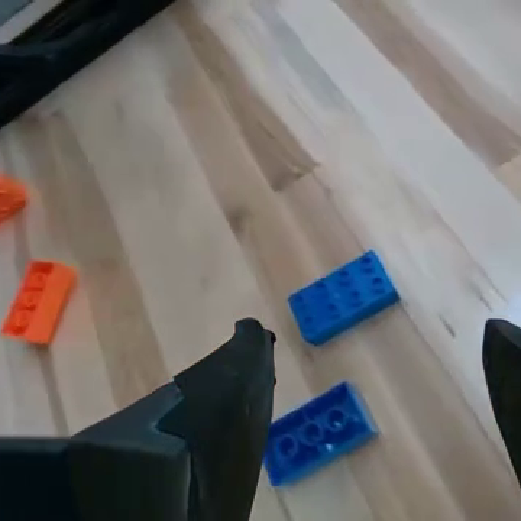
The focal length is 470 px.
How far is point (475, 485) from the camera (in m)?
0.250
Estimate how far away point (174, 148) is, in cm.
41.6
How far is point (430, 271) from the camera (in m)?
0.301
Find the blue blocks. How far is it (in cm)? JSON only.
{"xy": [319, 429], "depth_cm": 26.9}
